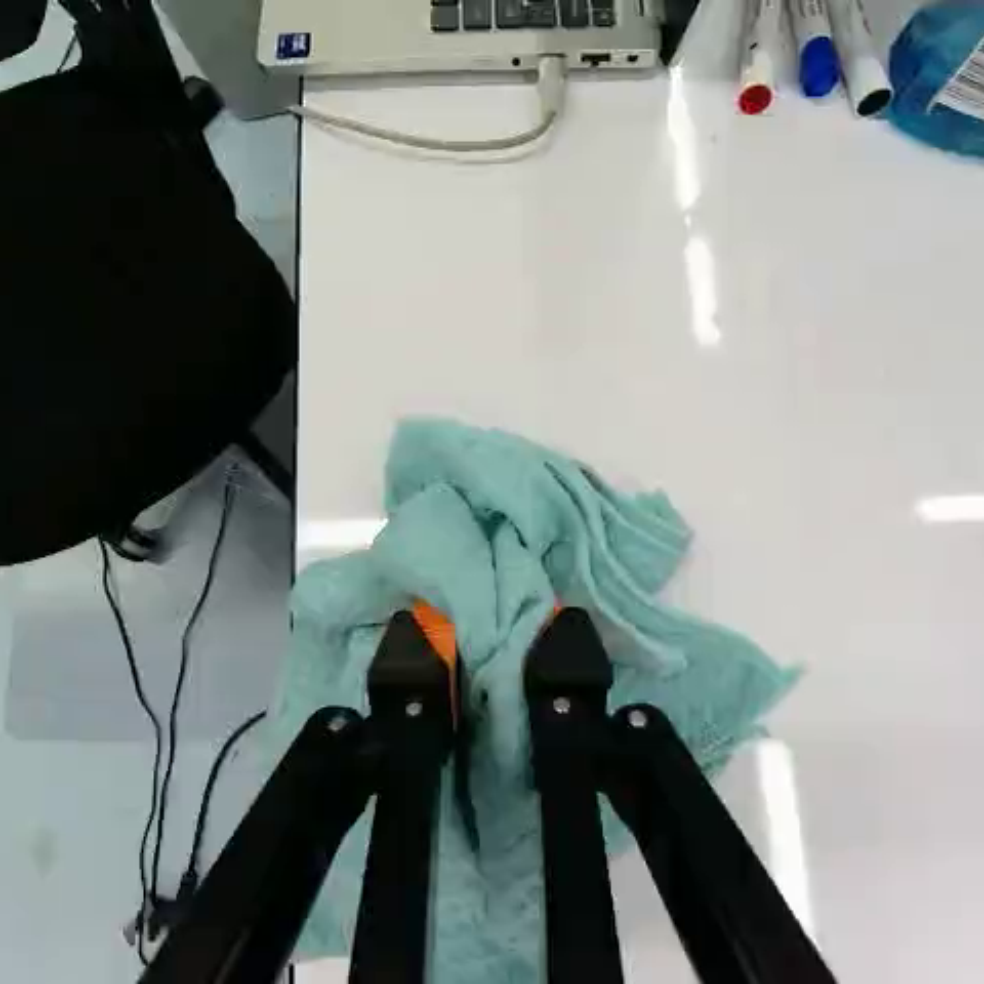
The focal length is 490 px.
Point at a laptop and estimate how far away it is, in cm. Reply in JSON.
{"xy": [413, 35], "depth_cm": 25.9}
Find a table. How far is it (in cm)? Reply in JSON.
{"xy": [964, 720], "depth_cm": 20.0}
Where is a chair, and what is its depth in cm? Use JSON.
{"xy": [54, 339], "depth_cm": 47.2}
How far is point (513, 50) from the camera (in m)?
0.258
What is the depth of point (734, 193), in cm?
25.1
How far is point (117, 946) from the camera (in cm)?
86.5
